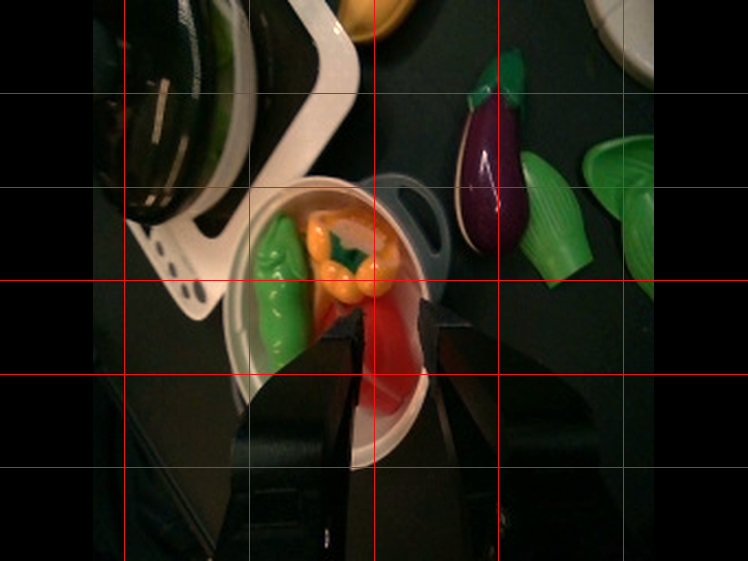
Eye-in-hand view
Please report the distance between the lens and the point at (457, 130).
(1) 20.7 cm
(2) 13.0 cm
1
